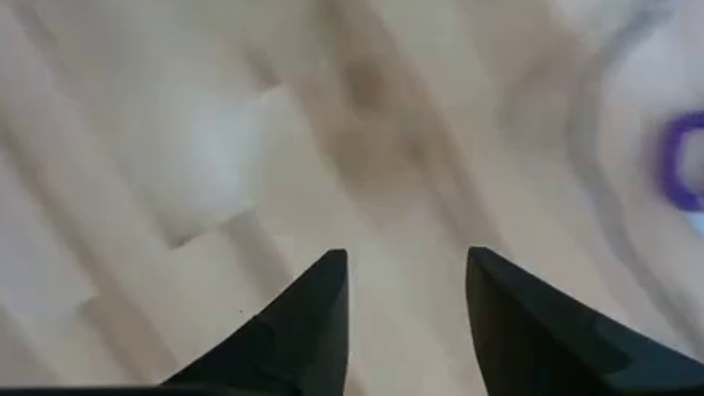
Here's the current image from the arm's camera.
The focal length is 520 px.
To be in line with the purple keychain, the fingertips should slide 162 mm right.
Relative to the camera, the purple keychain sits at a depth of 267 mm.
